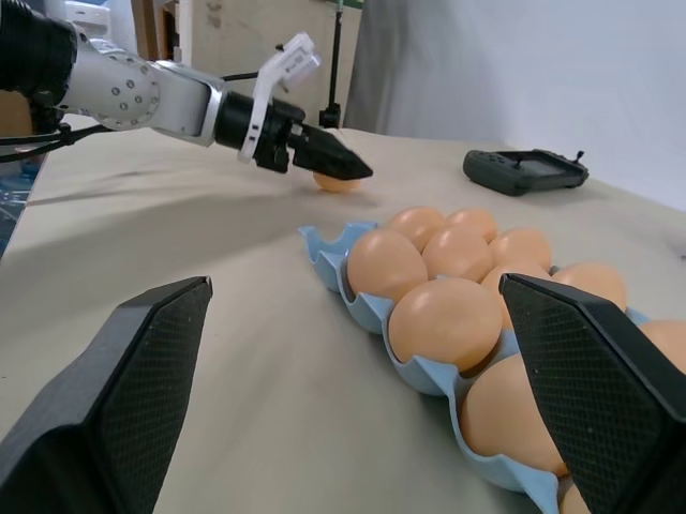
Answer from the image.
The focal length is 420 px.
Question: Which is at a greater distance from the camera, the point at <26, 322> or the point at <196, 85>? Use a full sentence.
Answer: Seen from the camera, of the point at <26, 322> and the point at <196, 85> the further one is the point at <196, 85>.

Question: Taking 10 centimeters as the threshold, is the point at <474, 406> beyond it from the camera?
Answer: yes

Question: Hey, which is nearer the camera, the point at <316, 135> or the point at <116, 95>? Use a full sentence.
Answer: The point at <316, 135> and the point at <116, 95> differ in depth, and the closer of them is the point at <116, 95>.

